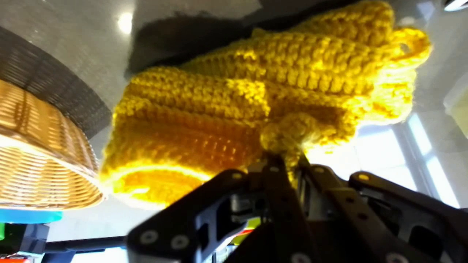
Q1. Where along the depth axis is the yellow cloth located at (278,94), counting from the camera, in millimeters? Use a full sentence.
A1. The range from the camera to the yellow cloth located at (278,94) is 155 millimeters.

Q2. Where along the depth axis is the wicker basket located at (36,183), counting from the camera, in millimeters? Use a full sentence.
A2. The range from the camera to the wicker basket located at (36,183) is 311 millimeters.

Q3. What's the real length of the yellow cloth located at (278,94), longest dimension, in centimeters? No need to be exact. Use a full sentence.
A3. Measured along its longest side, the yellow cloth located at (278,94) is about 20 centimeters.

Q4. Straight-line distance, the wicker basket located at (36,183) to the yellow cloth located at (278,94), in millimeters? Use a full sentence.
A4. The Euclidean distance from the wicker basket located at (36,183) to the yellow cloth located at (278,94) measures 310 millimeters.

